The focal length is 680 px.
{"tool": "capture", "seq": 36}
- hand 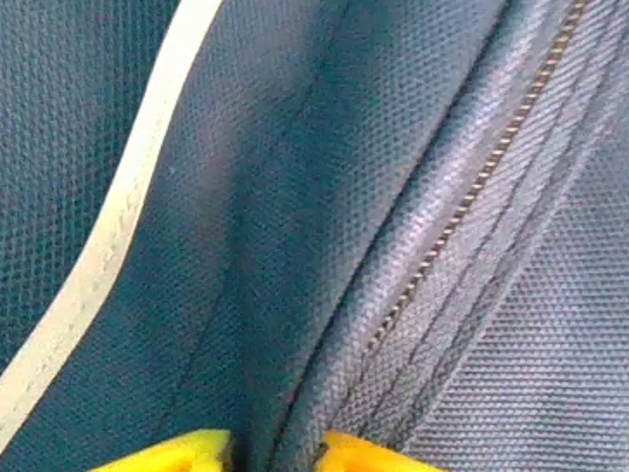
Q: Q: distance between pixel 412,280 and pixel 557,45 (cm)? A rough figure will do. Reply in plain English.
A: Estimated: 3 cm.
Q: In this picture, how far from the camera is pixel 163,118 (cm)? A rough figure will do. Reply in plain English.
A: Somewhere near 12 cm.
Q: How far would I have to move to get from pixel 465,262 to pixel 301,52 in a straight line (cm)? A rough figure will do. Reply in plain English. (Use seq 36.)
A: 4 cm or so.
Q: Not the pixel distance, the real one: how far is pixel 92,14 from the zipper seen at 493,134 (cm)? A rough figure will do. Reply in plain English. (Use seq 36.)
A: About 9 cm, straight-line.
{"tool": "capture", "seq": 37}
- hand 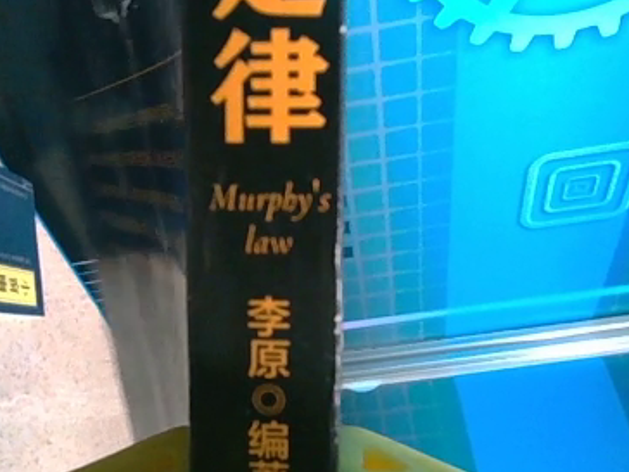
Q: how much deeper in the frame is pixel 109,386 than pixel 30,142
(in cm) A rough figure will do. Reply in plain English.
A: About 17 cm.
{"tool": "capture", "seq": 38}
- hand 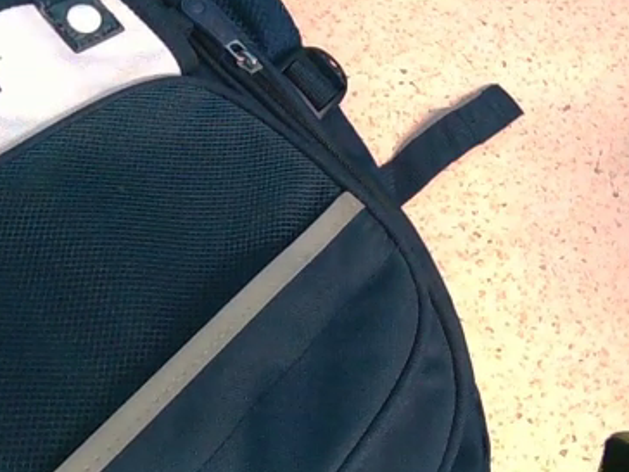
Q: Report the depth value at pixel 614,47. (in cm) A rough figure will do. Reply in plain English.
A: Maybe 46 cm.
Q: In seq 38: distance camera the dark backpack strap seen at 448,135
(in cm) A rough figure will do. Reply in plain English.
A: Looks like 38 cm.
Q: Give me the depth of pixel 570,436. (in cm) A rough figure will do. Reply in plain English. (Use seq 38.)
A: Maybe 33 cm.
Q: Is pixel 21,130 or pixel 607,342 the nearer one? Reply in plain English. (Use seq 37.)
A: Pixel 21,130 is in front.
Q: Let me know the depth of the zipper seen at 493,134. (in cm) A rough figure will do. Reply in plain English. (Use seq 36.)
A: Depth: 8 cm.
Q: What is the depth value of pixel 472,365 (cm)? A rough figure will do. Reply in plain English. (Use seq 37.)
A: It's roughly 92 cm from the lens.
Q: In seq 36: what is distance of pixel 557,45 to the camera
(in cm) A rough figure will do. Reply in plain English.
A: It's roughly 9 cm from the lens.
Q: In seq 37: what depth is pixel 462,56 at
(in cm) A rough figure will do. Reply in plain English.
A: I'd estimate 58 cm.
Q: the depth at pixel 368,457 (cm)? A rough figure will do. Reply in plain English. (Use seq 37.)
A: About 8 cm.
